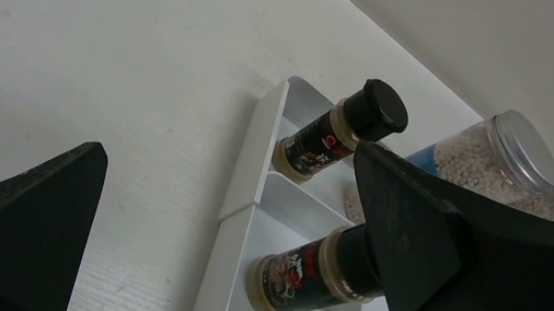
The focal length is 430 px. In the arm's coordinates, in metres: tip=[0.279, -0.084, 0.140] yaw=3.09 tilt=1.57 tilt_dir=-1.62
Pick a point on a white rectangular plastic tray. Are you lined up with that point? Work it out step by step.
White rectangular plastic tray: pixel (269, 216)
Spot straight below the gripper: (88, 255)
Error right in the image ≈ 0.121 m
Error up in the image ≈ 0.053 m
Image right, in the arm's axes = (cos(yaw), sin(yaw)) = (cos(3.09), sin(3.09)) = (-0.999, 0.052)
Image up, in the arm's axes = (-sin(yaw), cos(yaw)) = (-0.052, -0.999)
Move = error right × image right + error up × image up = 0.121 × (-0.999, 0.052) + 0.053 × (-0.052, -0.999) = (-0.124, -0.047) m
Goal = tip + move = (0.279, -0.084) + (-0.124, -0.047) = (0.155, -0.131) m
Distance to move = √((-0.124)² + (-0.047)²) = 0.133 m
Lined up (within 0.02 m)? 0.133 ≥ 0.02, so no
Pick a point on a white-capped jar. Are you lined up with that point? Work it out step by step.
White-capped jar: pixel (498, 159)
Spot straight below the gripper: (88, 255)
Error right in the image ≈ 0.207 m
Error up in the image ≈ 0.068 m
Image right, in the arm's axes = (cos(yaw), sin(yaw)) = (cos(3.09), sin(3.09)) = (-0.999, 0.052)
Image up, in the arm's axes = (-sin(yaw), cos(yaw)) = (-0.052, -0.999)
Move = error right × image right + error up × image up = 0.207 × (-0.999, 0.052) + 0.068 × (-0.052, -0.999) = (-0.210, -0.057) m
Goal = tip + move = (0.279, -0.084) + (-0.210, -0.057) = (0.069, -0.141) m
Distance to move = √((-0.210)² + (-0.057)²) = 0.218 m
Lined up (within 0.02 m)? 0.218 ≥ 0.02, so no
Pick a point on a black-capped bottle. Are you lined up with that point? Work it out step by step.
Black-capped bottle: pixel (374, 114)
Spot straight below the gripper: (88, 255)
Error right in the image ≈ 0.129 m
Error up in the image ≈ 0.089 m
Image right, in the arm's axes = (cos(yaw), sin(yaw)) = (cos(3.09), sin(3.09)) = (-0.999, 0.052)
Image up, in the arm's axes = (-sin(yaw), cos(yaw)) = (-0.052, -0.999)
Move = error right × image right + error up × image up = 0.129 × (-0.999, 0.052) + 0.089 × (-0.052, -0.999) = (-0.133, -0.082) m
Goal = tip + move = (0.279, -0.084) + (-0.133, -0.082) = (0.146, -0.166) m
Distance to move = √((-0.133)² + (-0.082)²) = 0.156 m
Lined up (within 0.02 m)? 0.156 ≥ 0.02, so no
